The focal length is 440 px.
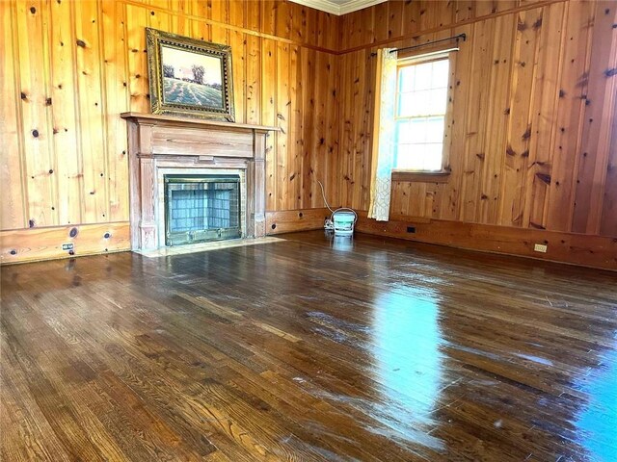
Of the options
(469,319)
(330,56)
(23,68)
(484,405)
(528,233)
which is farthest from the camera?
(330,56)

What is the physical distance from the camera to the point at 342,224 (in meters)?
6.25

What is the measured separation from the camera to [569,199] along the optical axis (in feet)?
14.8

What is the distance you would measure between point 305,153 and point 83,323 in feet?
14.5

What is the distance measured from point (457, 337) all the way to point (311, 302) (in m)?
1.01

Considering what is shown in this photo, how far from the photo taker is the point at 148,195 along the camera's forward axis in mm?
4773

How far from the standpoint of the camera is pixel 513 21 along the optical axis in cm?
482

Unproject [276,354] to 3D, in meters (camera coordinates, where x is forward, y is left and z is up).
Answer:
(2.20, 0.16, -0.62)

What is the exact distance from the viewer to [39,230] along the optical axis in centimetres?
418

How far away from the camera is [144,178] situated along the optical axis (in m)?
4.73

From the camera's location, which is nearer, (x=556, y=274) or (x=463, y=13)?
(x=556, y=274)

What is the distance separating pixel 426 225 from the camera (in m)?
5.74

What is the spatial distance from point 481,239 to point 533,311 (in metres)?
2.34

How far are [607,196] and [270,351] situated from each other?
3836 millimetres

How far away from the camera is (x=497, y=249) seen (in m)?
5.05

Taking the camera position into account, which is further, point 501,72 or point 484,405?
point 501,72

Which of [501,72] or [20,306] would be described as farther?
[501,72]

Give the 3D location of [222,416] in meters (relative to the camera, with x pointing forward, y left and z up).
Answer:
(1.65, 0.32, -0.69)

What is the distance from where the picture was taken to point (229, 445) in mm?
1477

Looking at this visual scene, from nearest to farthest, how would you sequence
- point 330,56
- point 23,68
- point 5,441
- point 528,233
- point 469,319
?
point 5,441 < point 469,319 < point 23,68 < point 528,233 < point 330,56

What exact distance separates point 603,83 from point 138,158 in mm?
4712

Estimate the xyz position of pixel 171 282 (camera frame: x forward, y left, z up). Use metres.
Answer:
(3.50, 1.09, -0.41)

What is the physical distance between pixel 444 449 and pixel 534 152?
13.6 ft
